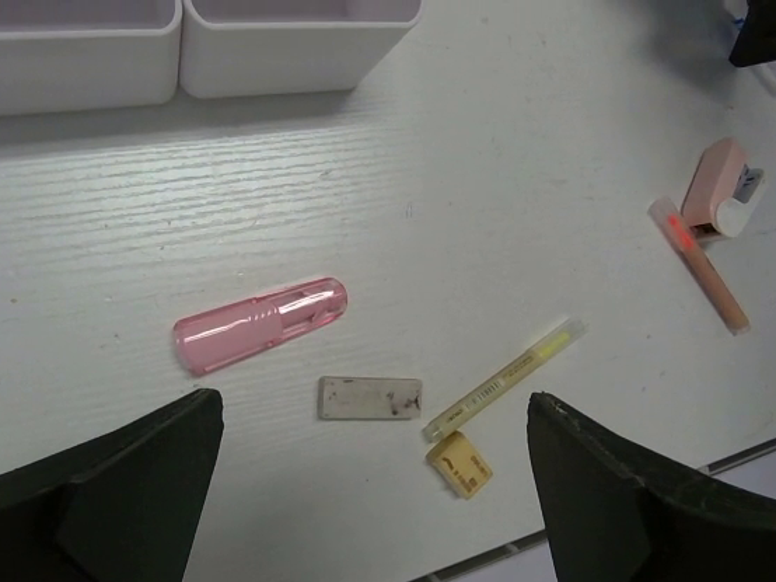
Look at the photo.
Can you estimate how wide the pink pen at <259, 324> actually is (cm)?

~2.6cm.

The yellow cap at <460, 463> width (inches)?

~1.0in.

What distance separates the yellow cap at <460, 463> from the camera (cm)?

~30.4cm.

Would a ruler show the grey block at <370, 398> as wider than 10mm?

Yes.

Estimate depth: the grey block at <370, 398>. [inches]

~11.2in.

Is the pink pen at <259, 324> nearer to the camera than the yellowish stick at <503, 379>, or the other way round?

The pink pen.

